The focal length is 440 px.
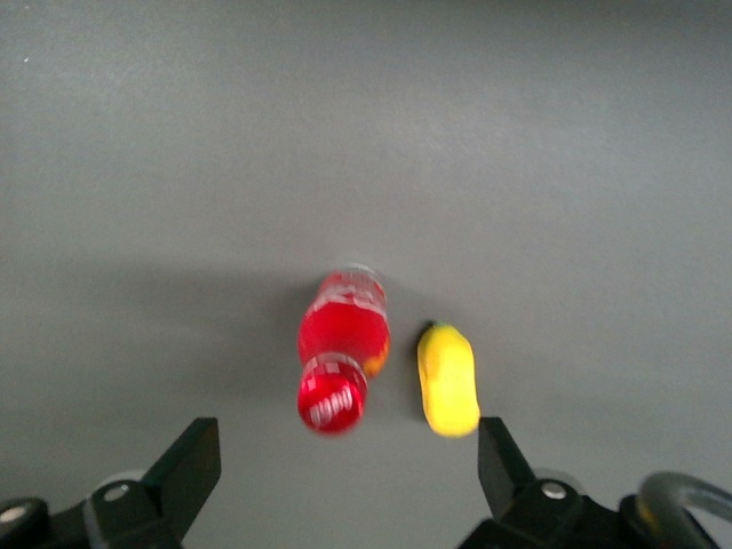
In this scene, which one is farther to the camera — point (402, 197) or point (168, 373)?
point (168, 373)

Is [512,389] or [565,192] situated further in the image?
[512,389]

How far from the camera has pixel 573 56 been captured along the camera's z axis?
31.4cm

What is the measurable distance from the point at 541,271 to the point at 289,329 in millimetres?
203

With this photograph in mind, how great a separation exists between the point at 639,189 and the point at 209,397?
377 millimetres

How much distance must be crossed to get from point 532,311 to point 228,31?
0.308m

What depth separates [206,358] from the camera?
13.98 inches

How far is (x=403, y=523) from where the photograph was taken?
38.5 cm

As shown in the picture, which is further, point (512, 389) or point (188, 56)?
point (512, 389)

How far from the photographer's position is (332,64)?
31.4 cm

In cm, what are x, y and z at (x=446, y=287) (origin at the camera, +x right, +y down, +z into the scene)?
(5.9, 1.0, 34.5)

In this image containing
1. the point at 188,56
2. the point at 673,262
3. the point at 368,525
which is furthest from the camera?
the point at 368,525

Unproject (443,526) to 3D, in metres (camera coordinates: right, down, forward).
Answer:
(0.063, 0.222, 0.386)

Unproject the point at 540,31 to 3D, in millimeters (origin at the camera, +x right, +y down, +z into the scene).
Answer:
(120, -173, 311)

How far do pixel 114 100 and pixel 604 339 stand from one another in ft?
1.367

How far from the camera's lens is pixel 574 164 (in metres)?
0.328

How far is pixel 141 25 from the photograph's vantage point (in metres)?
0.308

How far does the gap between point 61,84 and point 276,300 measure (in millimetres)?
219

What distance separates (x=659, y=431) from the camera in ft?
1.214

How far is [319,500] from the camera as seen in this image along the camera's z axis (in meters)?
0.381

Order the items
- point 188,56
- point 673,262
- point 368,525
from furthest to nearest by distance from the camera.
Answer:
point 368,525, point 673,262, point 188,56

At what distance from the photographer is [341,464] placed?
1.228 ft

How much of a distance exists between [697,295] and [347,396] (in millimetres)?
324
